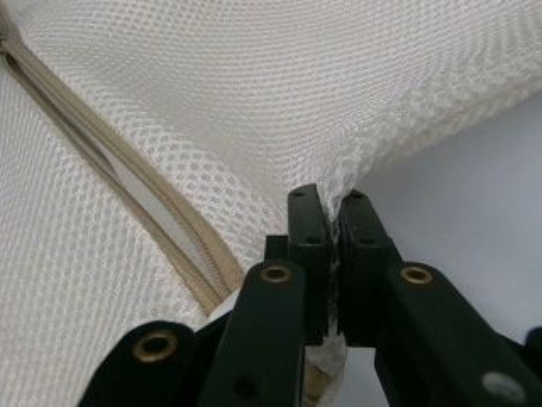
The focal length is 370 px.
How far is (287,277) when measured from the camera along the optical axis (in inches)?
2.74

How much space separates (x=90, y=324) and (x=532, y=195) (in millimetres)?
173

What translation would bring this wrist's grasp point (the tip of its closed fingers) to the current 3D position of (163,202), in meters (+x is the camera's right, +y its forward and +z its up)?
(-0.052, 0.017, 0.007)

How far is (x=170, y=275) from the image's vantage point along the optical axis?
0.374 feet

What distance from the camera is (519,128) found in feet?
0.52

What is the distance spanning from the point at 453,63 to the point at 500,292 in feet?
0.29

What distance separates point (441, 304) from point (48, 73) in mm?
213

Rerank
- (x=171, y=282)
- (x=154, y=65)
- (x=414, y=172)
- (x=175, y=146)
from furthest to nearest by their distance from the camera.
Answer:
(x=154, y=65)
(x=414, y=172)
(x=175, y=146)
(x=171, y=282)

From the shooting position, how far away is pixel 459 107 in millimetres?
109

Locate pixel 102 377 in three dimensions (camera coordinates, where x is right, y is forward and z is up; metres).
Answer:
(-0.023, 0.052, -0.024)

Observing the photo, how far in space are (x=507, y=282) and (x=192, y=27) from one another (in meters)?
0.20

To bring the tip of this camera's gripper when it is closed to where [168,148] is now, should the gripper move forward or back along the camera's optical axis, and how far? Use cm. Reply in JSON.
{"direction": "forward", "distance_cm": 2.4}

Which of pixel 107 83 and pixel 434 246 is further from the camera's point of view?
pixel 107 83

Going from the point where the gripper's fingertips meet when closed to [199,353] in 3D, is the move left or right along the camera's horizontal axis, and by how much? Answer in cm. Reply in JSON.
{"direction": "left", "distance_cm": 2.7}

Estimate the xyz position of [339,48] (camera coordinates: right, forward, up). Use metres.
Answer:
(0.034, 0.181, 0.077)

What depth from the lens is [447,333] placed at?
0.05 m

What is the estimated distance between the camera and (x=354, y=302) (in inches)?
2.97

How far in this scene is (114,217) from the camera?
0.14m

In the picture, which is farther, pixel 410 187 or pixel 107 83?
pixel 107 83

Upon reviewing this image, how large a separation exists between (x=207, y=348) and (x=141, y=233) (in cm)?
7.8

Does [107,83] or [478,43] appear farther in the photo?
[107,83]

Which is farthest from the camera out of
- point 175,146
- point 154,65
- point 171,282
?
point 154,65

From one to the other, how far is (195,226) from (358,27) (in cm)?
13.5

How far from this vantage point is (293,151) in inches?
6.34

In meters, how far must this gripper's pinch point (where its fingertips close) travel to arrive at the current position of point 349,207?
0.02

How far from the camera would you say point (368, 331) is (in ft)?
0.25

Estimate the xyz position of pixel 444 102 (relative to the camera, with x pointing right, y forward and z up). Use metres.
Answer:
(0.052, 0.107, 0.030)
